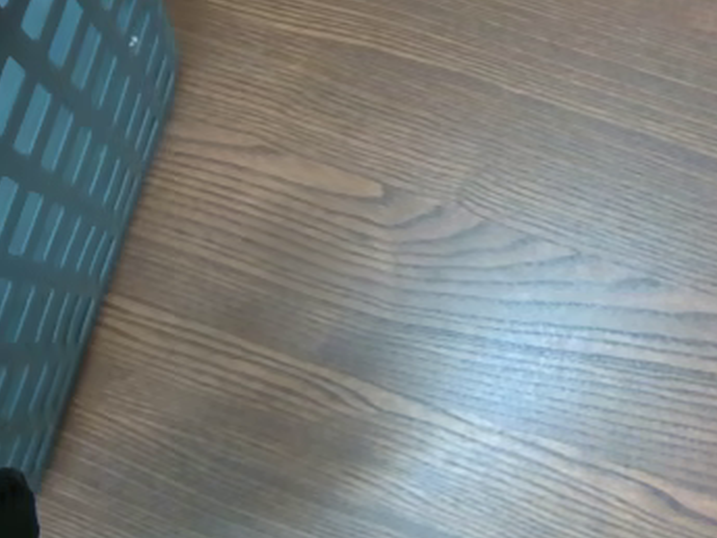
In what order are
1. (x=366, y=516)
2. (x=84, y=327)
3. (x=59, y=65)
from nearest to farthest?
(x=59, y=65)
(x=84, y=327)
(x=366, y=516)

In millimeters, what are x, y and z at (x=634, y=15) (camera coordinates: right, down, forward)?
(190, -174, 458)

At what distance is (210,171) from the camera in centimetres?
44.4

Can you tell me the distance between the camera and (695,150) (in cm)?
44.4

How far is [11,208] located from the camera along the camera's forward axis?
255 millimetres

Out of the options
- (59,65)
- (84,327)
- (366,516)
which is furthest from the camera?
(366,516)

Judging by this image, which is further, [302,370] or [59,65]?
[302,370]

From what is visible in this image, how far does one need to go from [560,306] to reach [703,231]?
109mm

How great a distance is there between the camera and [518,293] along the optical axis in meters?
0.431

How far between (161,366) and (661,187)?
0.344 m

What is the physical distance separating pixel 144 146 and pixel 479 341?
0.233m

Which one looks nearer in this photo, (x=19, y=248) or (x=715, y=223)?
(x=19, y=248)

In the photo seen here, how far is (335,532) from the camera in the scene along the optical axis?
1.351 feet

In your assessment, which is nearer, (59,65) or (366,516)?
(59,65)

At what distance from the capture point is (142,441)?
0.421 meters

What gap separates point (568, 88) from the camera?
45.0cm

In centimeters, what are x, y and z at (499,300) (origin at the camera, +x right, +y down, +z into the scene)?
(9.1, 2.0, 43.1)

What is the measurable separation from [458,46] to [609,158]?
126 millimetres

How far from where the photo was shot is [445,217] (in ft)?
1.439

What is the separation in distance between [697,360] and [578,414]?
0.085 m

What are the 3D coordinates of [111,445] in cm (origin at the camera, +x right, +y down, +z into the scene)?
(-15.3, 10.9, 42.0)

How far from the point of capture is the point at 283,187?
0.442 metres

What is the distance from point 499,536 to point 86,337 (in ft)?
0.898
